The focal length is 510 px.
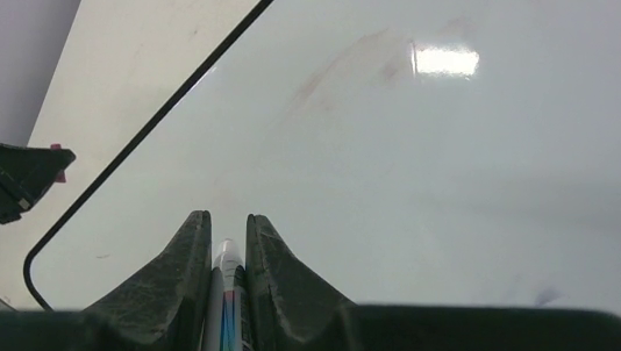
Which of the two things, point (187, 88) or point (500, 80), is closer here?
point (500, 80)

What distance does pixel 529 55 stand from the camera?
11.48 inches

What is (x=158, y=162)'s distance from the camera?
13.47 inches

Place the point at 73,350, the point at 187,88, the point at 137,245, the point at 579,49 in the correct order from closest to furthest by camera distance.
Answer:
1. the point at 73,350
2. the point at 579,49
3. the point at 187,88
4. the point at 137,245

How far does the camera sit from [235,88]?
0.320 m

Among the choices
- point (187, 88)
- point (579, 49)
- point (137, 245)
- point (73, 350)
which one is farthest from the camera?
point (137, 245)

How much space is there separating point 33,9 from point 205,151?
61.8 centimetres

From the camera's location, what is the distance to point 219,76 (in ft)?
1.048

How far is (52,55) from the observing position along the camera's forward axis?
796 millimetres

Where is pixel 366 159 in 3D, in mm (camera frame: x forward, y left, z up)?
(316, -33, 10)

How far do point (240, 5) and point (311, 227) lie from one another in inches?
13.94

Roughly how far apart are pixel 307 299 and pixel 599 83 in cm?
26.7

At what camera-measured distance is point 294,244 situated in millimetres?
335

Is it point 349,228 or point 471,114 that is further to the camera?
point 349,228

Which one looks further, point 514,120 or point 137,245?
point 137,245

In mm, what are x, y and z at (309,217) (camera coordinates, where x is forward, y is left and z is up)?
(329, 2, -27)

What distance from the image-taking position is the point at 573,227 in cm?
30.7

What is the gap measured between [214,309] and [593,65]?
26.8 centimetres

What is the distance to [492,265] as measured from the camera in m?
0.317

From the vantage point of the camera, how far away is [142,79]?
63.5cm

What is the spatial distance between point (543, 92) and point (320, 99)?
0.122 m

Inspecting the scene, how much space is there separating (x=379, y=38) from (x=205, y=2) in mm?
384

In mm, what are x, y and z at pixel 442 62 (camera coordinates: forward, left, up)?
(298, -74, 65)
